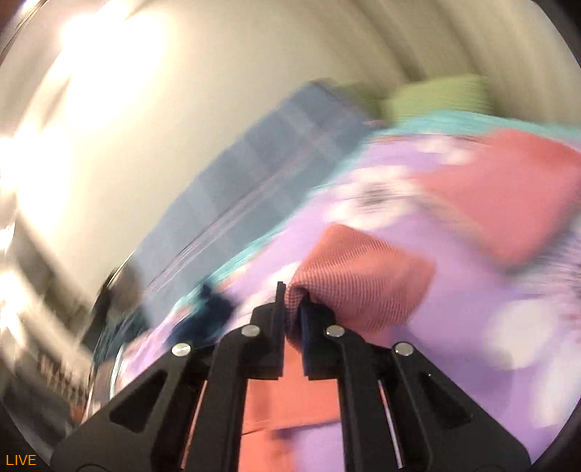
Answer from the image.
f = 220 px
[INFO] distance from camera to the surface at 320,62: 1112mm
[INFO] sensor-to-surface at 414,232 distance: 309mm
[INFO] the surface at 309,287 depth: 108mm
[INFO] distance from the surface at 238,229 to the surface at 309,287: 870mm
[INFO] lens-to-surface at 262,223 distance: 934mm
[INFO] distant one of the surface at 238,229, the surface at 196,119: The surface at 196,119
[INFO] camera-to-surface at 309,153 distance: 951mm
